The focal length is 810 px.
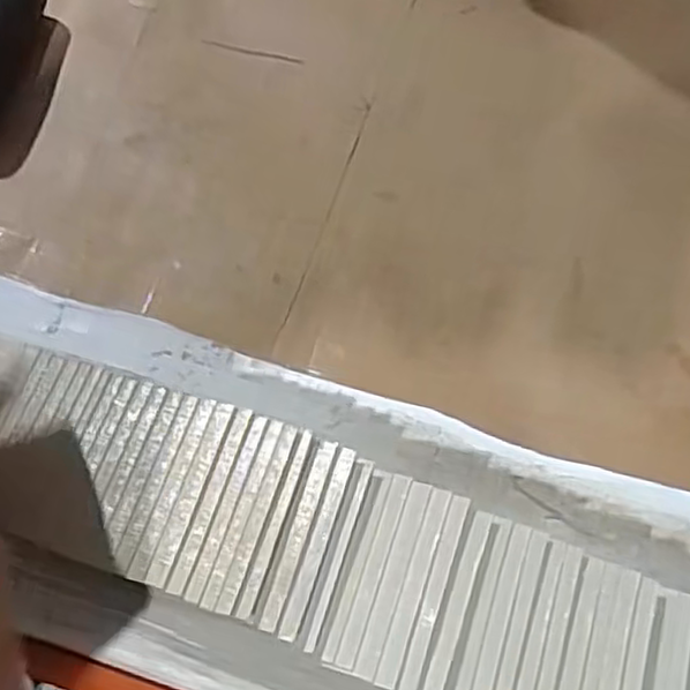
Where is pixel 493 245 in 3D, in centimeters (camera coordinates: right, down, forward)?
(7.5, -5.0, 42.9)

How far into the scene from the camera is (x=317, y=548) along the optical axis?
296 millimetres

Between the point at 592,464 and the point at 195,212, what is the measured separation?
0.226 m

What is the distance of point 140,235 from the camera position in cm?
40.2

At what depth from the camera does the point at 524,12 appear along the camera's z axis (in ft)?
1.678

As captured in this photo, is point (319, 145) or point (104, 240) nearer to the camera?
point (104, 240)

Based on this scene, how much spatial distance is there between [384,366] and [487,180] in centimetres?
13.0

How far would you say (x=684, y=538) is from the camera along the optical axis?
0.351 m

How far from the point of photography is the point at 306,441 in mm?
308

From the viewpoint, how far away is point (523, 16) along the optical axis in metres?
0.511

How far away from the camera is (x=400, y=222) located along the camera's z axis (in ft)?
1.415

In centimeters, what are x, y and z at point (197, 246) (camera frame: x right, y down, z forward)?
(-7.4, -4.8, 40.1)

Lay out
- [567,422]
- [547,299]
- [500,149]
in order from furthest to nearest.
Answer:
1. [500,149]
2. [547,299]
3. [567,422]

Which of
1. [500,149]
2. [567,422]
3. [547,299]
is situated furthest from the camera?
[500,149]

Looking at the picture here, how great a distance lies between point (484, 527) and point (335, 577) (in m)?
0.059

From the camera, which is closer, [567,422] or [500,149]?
[567,422]

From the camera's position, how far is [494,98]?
0.472m

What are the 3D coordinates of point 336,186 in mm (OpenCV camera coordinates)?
(-6, -82, 432)

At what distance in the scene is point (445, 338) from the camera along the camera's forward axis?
39.9 centimetres

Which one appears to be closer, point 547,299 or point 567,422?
point 567,422

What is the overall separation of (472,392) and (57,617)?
0.676 feet

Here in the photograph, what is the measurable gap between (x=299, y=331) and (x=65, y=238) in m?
0.128

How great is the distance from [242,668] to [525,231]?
0.261 m
